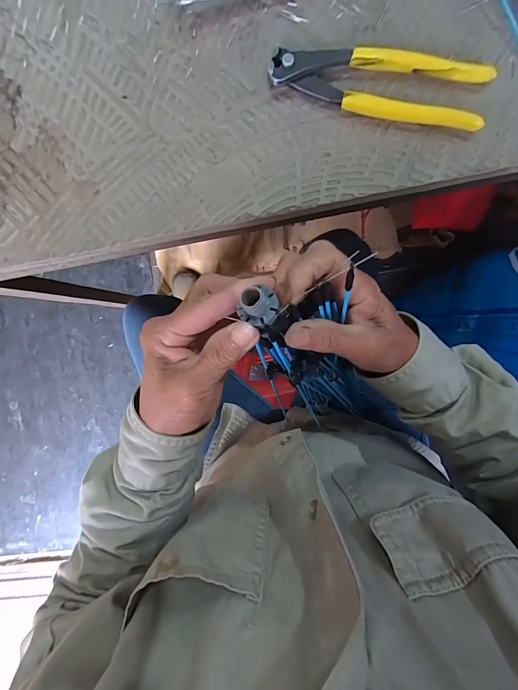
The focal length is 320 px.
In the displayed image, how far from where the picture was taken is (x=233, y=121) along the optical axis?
26.7 cm

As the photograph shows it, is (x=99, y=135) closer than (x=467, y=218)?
Yes

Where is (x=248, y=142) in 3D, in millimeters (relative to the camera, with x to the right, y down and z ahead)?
(-9, -168, 268)

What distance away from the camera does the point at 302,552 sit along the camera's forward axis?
204mm

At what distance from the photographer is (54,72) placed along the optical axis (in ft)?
0.92

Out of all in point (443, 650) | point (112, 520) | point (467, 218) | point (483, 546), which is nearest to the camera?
point (443, 650)

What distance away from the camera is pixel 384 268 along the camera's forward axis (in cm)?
85.2

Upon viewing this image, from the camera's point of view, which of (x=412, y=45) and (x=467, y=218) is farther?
(x=467, y=218)

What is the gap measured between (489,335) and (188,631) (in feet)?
2.08

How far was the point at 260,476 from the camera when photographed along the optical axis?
30.4 cm

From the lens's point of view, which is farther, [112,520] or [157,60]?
[157,60]

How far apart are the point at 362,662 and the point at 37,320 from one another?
123.2 centimetres

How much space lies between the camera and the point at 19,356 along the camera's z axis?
108.8cm

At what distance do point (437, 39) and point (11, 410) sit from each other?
4.515ft

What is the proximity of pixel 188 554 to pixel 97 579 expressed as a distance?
0.11 meters

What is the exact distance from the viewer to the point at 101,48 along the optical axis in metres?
0.28

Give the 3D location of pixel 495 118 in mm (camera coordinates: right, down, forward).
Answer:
(183, -175, 249)

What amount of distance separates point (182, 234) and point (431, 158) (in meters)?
0.21

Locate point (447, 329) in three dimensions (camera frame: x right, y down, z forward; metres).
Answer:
(0.422, -0.035, 0.722)

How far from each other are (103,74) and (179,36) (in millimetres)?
72

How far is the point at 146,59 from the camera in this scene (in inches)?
10.75

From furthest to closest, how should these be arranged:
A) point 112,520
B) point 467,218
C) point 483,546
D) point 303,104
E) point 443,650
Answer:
point 467,218 → point 303,104 → point 112,520 → point 483,546 → point 443,650

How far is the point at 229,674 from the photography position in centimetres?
14.9
